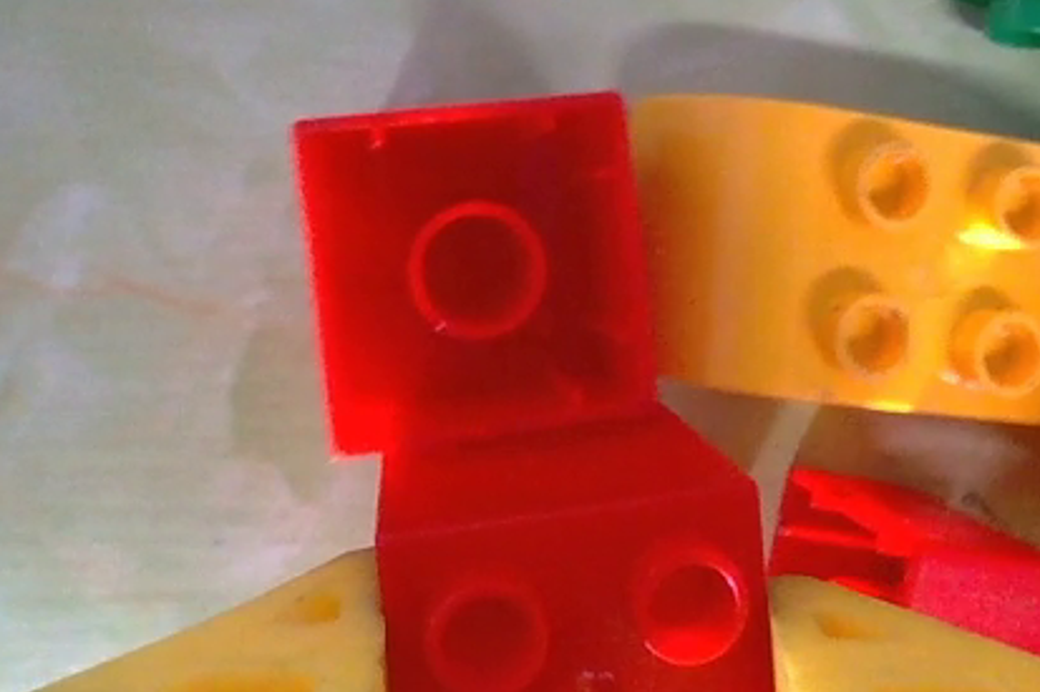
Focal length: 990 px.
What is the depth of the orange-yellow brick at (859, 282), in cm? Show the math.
True span: about 3.1 cm
Edge pixels: (845, 402), (879, 117)
Apparent span = sqrt((879 - 845)^2 + (402 - 117)^2) = 287 px
Distance = focal length * true span / apparent span = 990 * 3.1 / 287 = 10.7 cm
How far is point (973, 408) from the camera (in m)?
0.109
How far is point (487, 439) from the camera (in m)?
0.093
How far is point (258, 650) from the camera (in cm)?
7.5
